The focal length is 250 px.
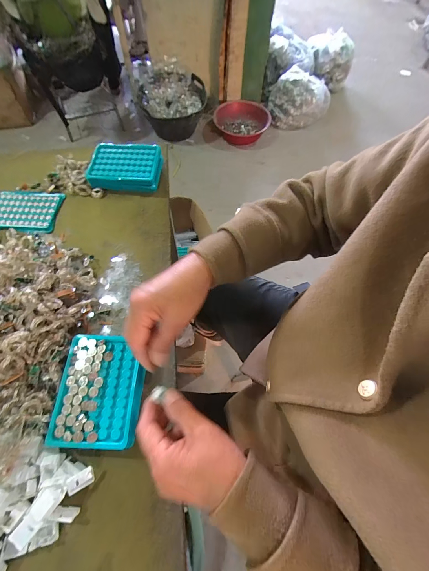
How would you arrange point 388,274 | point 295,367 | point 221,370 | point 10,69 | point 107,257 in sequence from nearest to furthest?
point 388,274
point 295,367
point 107,257
point 221,370
point 10,69

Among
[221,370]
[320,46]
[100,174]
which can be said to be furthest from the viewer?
[320,46]

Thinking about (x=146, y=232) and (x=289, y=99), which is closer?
(x=146, y=232)

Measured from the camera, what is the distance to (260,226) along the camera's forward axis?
0.951 feet

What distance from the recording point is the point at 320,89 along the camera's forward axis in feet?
5.21

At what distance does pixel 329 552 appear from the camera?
185mm

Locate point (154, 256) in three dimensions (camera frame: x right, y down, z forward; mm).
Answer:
(-106, -50, 444)

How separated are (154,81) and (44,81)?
58.1 cm

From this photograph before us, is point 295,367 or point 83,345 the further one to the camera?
point 83,345

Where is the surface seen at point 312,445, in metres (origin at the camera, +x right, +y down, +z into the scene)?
(0.079, 0.130, 0.203)

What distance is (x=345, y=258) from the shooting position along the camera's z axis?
0.22m

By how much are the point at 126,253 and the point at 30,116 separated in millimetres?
1818

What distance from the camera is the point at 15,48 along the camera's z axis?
137.1 centimetres

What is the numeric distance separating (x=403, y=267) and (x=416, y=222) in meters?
0.03

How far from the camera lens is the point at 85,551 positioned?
26.6 cm

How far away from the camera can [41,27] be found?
109.4 cm

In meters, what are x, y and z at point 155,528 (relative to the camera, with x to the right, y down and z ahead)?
(-0.065, 0.268, 0.272)

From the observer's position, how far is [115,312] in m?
0.39

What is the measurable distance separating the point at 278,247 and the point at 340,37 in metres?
2.27

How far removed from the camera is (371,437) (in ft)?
0.62

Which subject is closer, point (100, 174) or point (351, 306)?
point (351, 306)

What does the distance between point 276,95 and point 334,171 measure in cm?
173.2

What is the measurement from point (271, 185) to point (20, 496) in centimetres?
157.3
